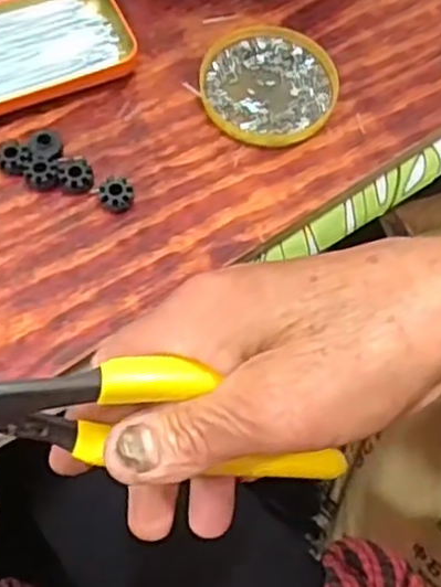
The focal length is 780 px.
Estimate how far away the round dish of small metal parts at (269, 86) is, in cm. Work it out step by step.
Endpoints: (199, 86), (339, 86)
Actual size ≈ 8.6 cm
Apparent size = 339 - 199 = 140 px
Depth = focal length * actual size / apparent size = 780 * 8.6 / 140 = 47.9 cm
